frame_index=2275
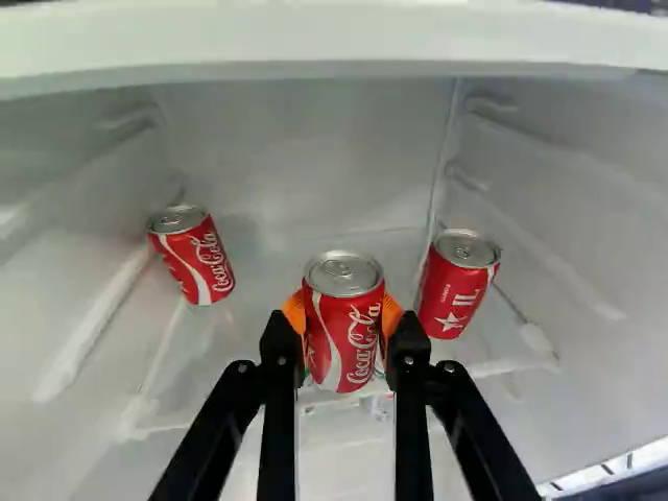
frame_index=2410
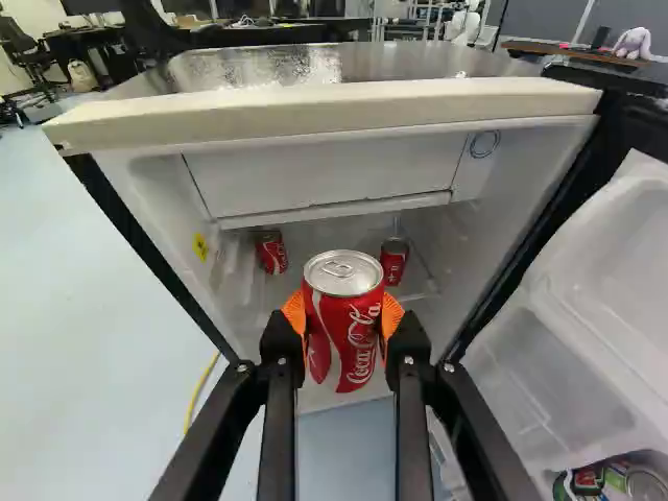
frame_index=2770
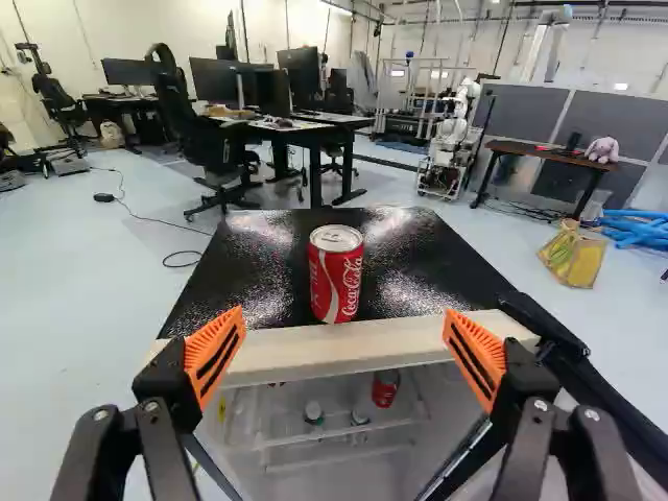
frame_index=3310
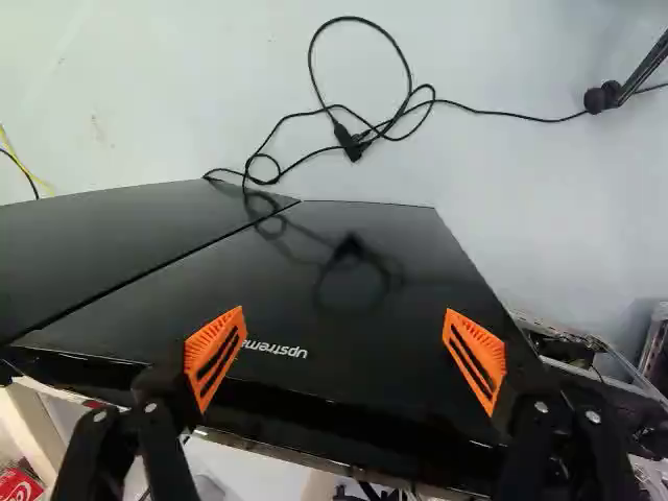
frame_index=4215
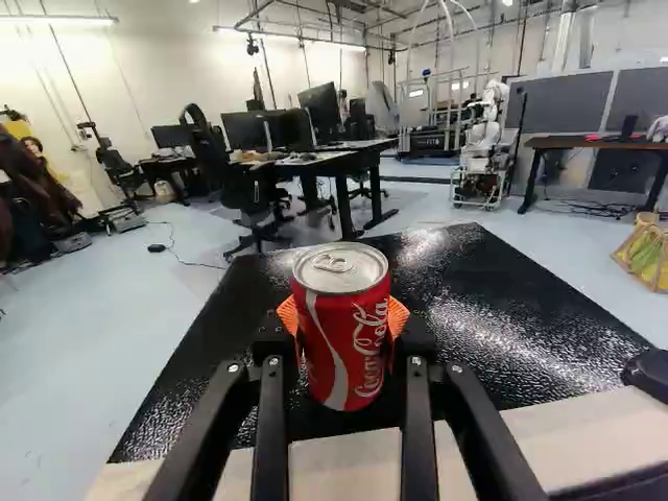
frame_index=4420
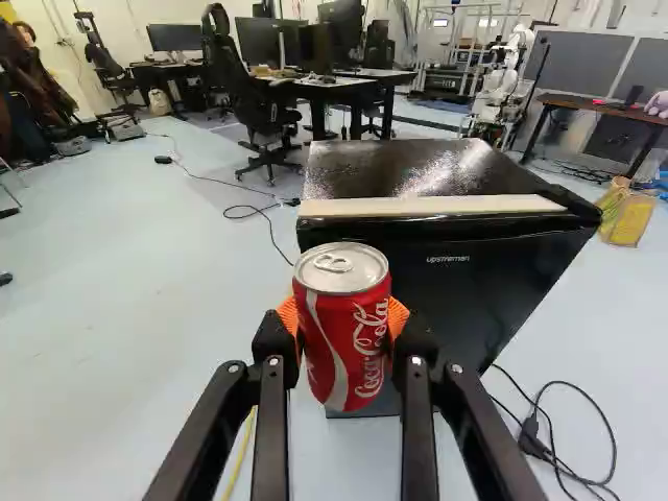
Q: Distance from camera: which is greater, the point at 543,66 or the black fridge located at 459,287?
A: The point at 543,66.
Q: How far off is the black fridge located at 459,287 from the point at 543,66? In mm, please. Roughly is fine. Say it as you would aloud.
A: Three thousand four hundred forty-two millimetres.
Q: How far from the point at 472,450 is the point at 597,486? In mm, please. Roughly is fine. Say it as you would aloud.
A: One thousand one hundred fifty millimetres.
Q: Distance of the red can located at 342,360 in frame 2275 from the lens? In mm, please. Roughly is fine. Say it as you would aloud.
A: One hundred eighty-three millimetres.
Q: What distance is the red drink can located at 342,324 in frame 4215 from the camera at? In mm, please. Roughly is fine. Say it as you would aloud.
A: One hundred thirty-six millimetres.
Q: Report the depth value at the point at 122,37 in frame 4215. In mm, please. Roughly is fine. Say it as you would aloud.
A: Three thousand nine hundred twenty millimetres.
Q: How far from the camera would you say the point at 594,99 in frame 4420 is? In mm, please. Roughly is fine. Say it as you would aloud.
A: Two thousand three hundred twenty millimetres.
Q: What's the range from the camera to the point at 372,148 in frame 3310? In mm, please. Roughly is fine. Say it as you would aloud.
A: Eight hundred twenty-three millimetres.
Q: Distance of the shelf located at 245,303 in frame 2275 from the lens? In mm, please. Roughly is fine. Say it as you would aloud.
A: Three hundred thirty-three millimetres.
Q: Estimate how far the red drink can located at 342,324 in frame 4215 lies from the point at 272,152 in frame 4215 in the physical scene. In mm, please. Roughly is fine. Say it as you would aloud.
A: Two thousand four hundred forty-one millimetres.
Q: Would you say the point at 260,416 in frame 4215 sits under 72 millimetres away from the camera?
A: No.
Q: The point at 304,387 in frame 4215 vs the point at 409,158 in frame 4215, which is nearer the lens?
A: The point at 304,387 in frame 4215.
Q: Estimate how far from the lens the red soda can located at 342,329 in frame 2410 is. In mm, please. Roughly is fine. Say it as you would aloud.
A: One hundred sixty-seven millimetres.
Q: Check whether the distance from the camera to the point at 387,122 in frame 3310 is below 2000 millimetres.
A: Yes.
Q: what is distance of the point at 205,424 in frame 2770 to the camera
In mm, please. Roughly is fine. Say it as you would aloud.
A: Three hundred two millimetres.
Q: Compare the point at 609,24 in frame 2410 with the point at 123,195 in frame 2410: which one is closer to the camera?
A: The point at 123,195 in frame 2410.
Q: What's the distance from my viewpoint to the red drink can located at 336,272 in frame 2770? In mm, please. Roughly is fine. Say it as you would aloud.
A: Two hundred fifty-three millimetres.
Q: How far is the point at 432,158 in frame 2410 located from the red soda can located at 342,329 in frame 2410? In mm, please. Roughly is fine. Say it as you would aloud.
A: Two hundred sixty-one millimetres.
